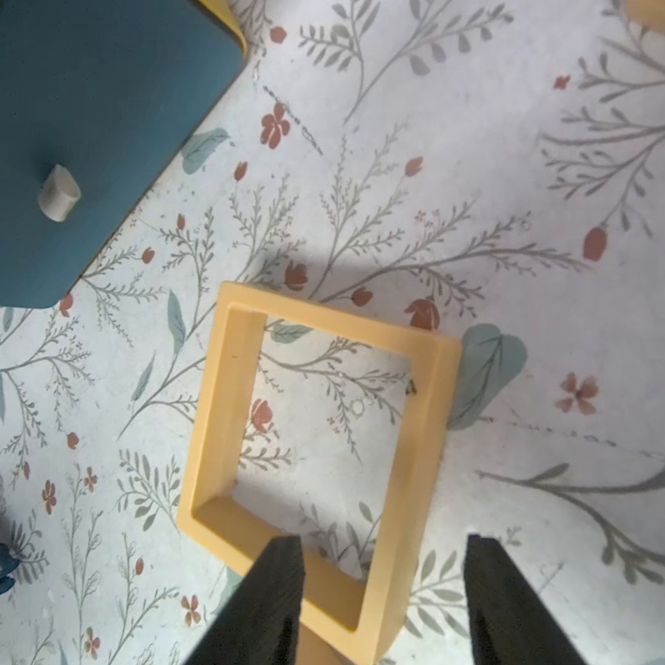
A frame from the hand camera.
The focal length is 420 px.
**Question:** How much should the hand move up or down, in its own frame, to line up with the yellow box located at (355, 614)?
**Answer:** Down: 4.4 cm

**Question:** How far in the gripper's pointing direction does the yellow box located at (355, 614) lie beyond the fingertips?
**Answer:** Roughly 1.5 cm

